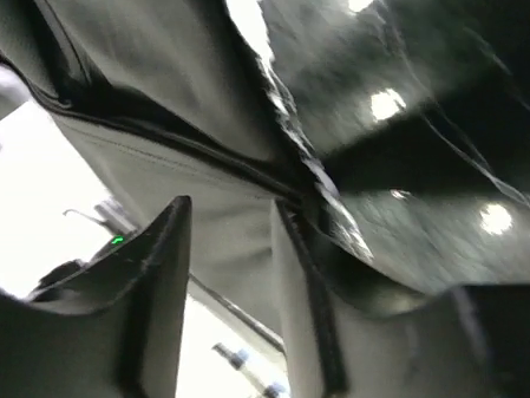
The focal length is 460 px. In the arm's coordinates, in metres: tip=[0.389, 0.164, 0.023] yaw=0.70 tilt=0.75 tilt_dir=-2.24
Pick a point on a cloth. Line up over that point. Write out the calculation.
Cloth: at (149, 33)
Spot straight below the gripper: (244, 190)
Offset right in the image ≈ -0.038 m
Offset up in the image ≈ 0.044 m
Image right, in the arm's axes = (cos(yaw), sin(yaw)) = (cos(0.70), sin(0.70)) = (0.765, 0.644)
Image up, in the arm's axes = (-sin(yaw), cos(yaw)) = (-0.644, 0.765)
Move = offset right × image right + offset up × image up = -0.038 × (0.765, 0.644) + 0.044 × (-0.644, 0.765) = (-0.057, 0.009) m
Target = tip + move = (0.389, 0.164) + (-0.057, 0.009) = (0.332, 0.173) m
Distance to move = √((-0.057)² + 0.009²) = 0.058 m
Lined up to begin with (within 0.02 m)? 0.058 ≥ 0.02, so no
